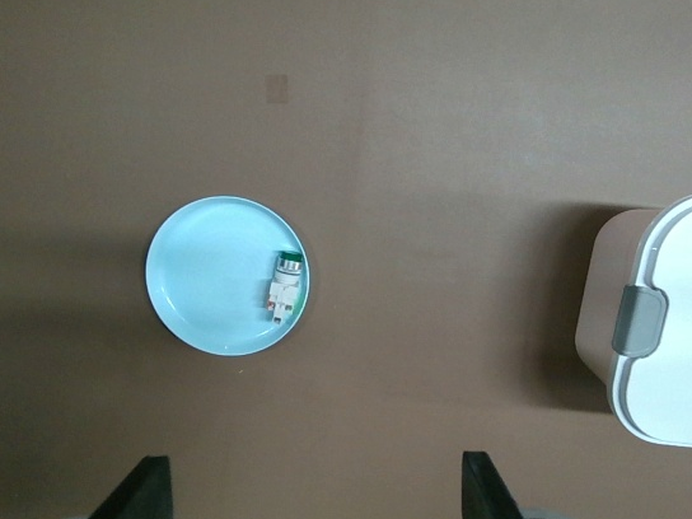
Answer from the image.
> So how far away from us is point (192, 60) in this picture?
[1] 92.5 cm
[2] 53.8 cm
[2]
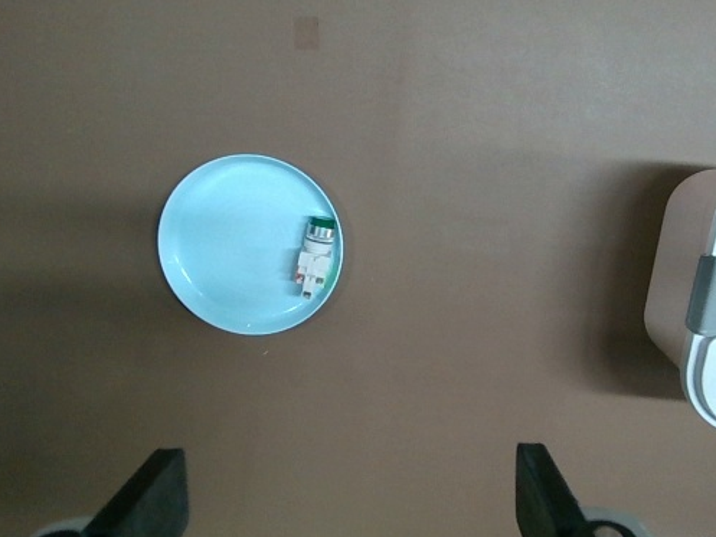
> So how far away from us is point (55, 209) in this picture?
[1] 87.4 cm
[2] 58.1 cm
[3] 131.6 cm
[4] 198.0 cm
[2]
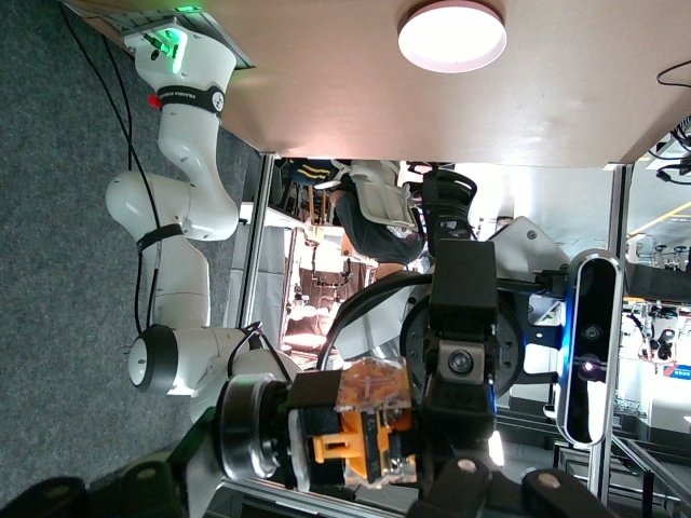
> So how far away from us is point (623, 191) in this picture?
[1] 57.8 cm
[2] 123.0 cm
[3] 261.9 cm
[2]
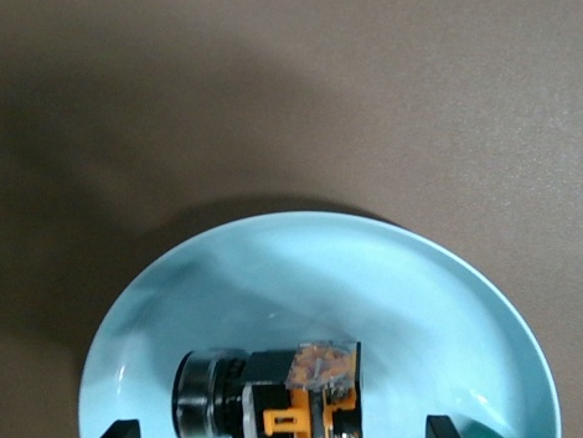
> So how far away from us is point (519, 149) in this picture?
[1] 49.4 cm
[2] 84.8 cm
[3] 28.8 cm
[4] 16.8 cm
[4]
